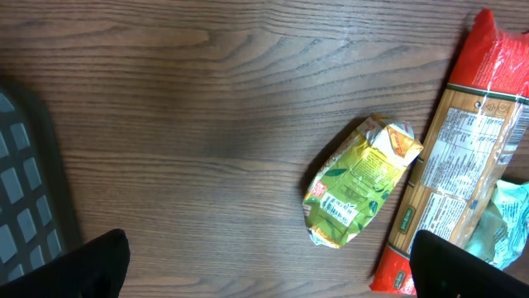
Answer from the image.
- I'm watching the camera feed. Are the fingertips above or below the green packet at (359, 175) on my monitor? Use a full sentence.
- In the picture, the fingertips are below the green packet at (359, 175).
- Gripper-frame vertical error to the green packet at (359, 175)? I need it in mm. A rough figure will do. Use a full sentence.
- The TCP, moving up or down in gripper coordinates to center on the green packet at (359, 175), needs to go 56mm down.
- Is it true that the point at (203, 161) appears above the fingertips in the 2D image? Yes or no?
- Yes.
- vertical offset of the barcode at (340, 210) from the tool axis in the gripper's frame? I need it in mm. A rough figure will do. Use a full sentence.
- In the end effector's frame, the vertical correction needed to align with the barcode at (340, 210) is 99mm down.
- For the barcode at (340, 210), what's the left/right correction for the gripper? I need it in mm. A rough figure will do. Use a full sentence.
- The lateral offset of the barcode at (340, 210) from the gripper fingertips is 75mm to the right.
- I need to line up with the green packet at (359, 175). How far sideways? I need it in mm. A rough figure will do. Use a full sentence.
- Taken left-right from the claw, the green packet at (359, 175) is located 85mm to the right.
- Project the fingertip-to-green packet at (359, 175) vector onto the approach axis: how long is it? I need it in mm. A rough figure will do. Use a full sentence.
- Counting only the direction the gripper points, the green packet at (359, 175) is ahead of the jaw tips by 139mm.
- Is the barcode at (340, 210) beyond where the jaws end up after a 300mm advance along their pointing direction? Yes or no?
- no
